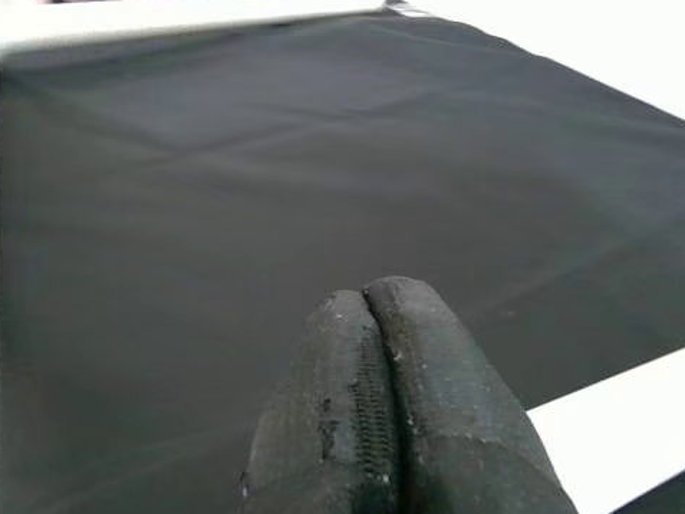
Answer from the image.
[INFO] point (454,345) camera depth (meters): 0.073
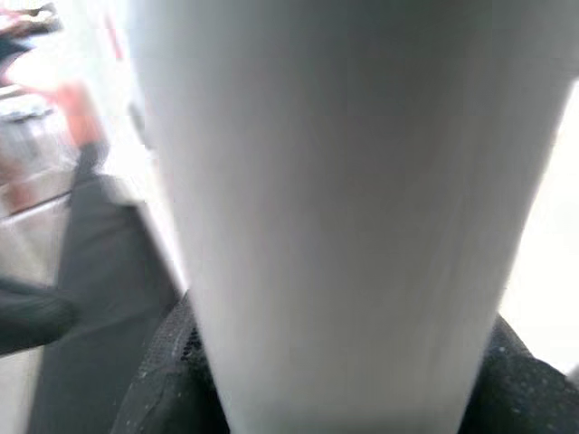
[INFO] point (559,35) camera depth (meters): 0.039
